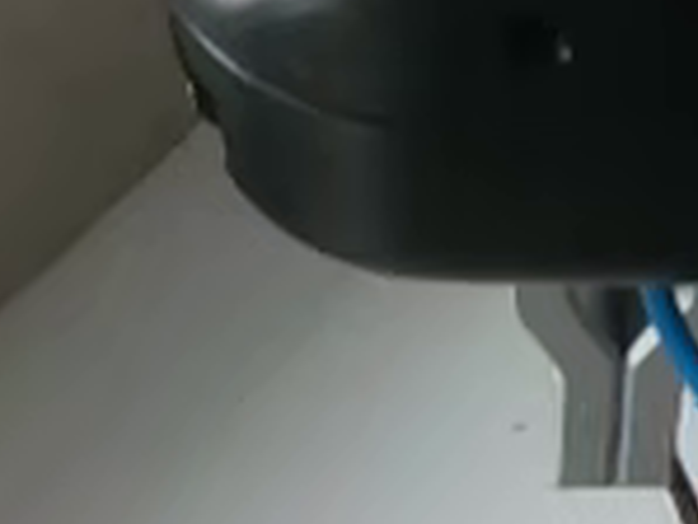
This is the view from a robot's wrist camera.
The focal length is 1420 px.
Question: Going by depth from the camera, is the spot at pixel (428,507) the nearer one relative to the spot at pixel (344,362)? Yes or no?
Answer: yes

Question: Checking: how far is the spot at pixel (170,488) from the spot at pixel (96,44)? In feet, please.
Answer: The real-world distance between the spot at pixel (170,488) and the spot at pixel (96,44) is approximately 3.1 feet.

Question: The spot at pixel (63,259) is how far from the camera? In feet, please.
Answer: Relative to the camera, the spot at pixel (63,259) sits at a depth of 7.8 feet.

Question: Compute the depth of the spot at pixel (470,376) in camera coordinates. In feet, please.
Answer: The distance between the lens and the spot at pixel (470,376) is 5.0 feet.

